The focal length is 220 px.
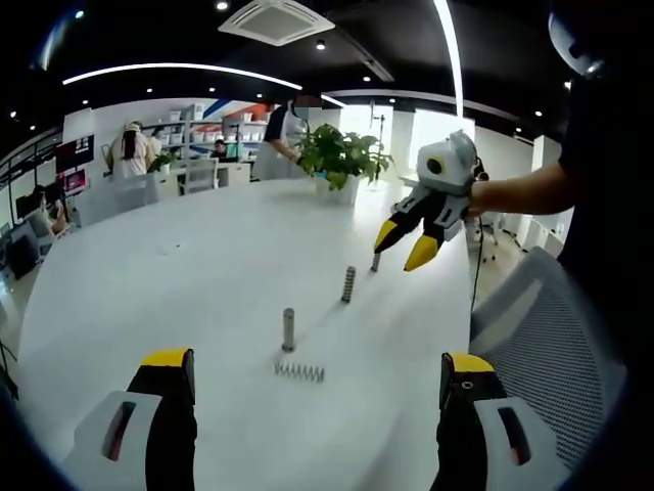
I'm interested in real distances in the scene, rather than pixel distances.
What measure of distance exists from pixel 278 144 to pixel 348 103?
486.4 cm

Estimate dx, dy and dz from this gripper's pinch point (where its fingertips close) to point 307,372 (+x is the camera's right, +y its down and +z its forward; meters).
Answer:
(-0.020, 0.065, 0.086)

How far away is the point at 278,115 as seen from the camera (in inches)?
49.42

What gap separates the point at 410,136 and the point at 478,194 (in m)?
5.16

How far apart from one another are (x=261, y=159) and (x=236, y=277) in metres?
1.32

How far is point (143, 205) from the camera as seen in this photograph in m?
0.78

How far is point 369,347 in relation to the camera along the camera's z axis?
240 mm

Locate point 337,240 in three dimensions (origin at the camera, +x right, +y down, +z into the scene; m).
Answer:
(0.036, -0.032, 0.519)

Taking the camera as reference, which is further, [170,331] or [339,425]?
[170,331]

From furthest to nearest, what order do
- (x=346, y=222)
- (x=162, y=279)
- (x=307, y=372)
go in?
(x=346, y=222) > (x=162, y=279) > (x=307, y=372)

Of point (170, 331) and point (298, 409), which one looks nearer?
point (298, 409)

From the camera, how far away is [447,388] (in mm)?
71

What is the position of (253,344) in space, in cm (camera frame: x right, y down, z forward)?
(-8.0, 10.5, 22.7)

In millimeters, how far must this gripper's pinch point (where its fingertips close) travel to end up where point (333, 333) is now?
148

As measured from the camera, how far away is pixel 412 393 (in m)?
0.18

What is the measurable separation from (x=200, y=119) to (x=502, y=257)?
6558 mm

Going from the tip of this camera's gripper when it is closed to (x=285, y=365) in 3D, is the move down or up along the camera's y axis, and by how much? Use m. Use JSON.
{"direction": "down", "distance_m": 0.061}

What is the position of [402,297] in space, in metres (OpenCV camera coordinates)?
(0.131, 0.071, 0.335)

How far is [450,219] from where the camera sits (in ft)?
0.76

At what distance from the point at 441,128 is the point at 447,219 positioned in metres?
5.24

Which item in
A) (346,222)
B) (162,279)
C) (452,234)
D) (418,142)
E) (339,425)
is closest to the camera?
(339,425)

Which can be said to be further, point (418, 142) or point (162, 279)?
point (418, 142)

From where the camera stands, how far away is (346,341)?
24.7cm

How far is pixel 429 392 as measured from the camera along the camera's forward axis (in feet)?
0.58

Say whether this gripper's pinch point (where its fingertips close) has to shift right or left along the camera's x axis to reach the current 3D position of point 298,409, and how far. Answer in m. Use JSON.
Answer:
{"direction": "left", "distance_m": 0.026}

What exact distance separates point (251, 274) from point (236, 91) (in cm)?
550.1

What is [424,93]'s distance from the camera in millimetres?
3440
